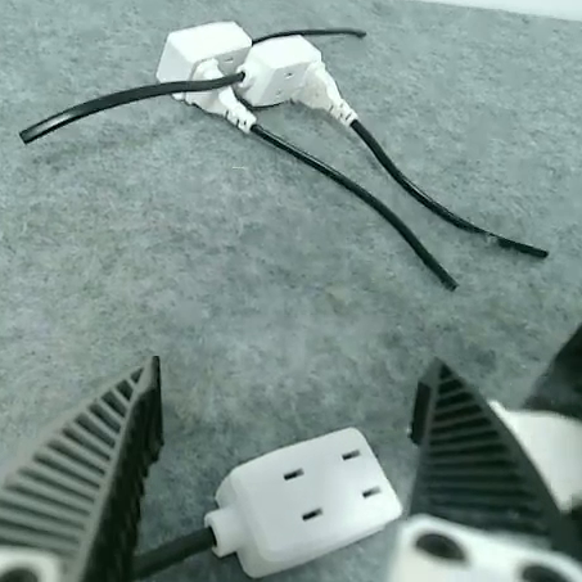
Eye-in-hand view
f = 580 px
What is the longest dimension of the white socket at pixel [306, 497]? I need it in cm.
5.6 centimetres.
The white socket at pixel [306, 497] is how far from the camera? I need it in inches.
6.6 inches.
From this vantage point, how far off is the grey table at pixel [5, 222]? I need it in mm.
228 millimetres.
